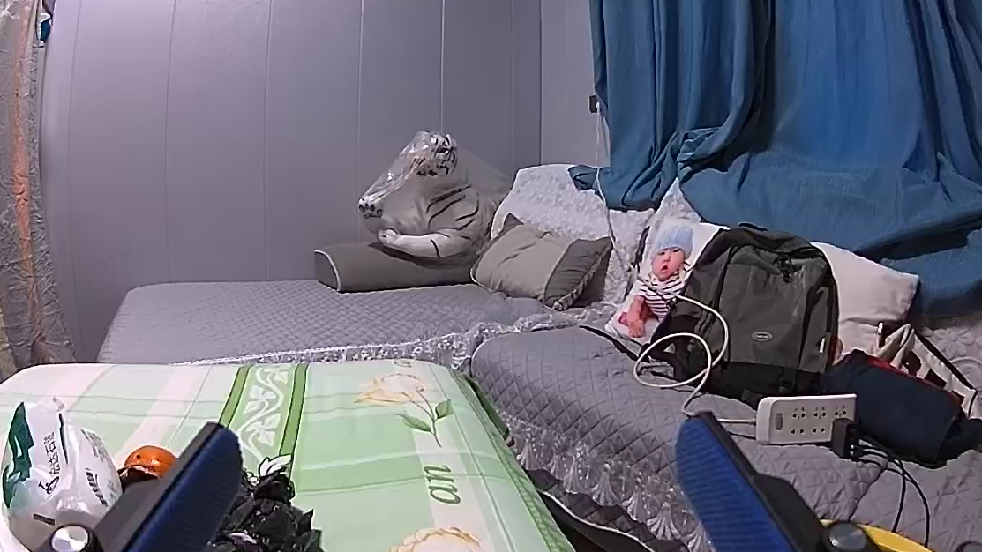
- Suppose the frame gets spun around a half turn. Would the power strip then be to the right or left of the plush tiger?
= left
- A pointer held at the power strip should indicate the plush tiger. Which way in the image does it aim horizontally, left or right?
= left
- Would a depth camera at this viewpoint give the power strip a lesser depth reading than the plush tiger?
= yes
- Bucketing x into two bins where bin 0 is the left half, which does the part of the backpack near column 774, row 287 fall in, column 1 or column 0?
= column 1
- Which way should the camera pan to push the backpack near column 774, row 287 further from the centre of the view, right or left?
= left
